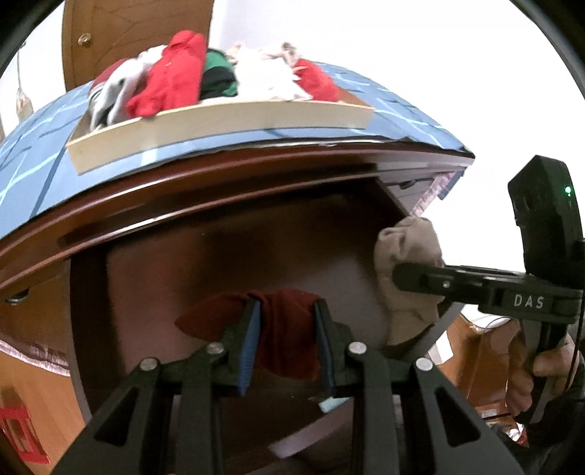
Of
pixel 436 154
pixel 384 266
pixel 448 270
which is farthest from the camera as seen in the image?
pixel 436 154

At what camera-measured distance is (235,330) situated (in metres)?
0.092

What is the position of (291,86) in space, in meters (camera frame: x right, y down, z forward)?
(0.003, -0.143, 0.158)

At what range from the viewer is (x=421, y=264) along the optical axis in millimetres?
135

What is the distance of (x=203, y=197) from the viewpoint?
0.174 m

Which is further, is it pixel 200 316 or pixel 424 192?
pixel 424 192

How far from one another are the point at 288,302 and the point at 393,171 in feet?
0.930

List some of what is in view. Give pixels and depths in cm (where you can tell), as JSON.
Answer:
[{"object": "open drawer", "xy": [227, 263]}, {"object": "dark red cloth", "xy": [282, 329], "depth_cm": 11.5}]

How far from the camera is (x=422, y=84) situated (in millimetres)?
488

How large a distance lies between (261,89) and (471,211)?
0.790m

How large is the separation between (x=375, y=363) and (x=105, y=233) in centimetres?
20.7

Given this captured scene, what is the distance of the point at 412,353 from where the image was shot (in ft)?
0.533

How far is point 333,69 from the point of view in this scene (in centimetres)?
49.6

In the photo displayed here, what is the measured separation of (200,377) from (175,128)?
16.1cm

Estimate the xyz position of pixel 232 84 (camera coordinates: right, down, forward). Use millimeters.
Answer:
(-62, -186, 196)

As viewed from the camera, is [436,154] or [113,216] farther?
[436,154]

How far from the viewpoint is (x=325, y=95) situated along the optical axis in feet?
0.718

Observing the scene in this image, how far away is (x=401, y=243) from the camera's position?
14.4cm
